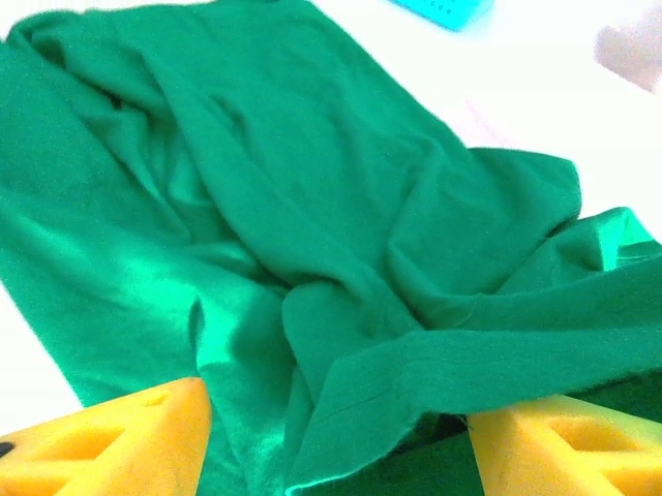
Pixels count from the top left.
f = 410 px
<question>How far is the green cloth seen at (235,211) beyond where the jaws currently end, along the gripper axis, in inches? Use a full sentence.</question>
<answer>Ignoring sideways offset, the green cloth seen at (235,211) is ahead of the fingertips along the approach axis by 4.6 in.</answer>
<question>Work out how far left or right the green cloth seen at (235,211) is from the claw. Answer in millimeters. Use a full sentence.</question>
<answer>The TCP must translate sideways to align with the green cloth seen at (235,211), by 50 mm to the left.</answer>
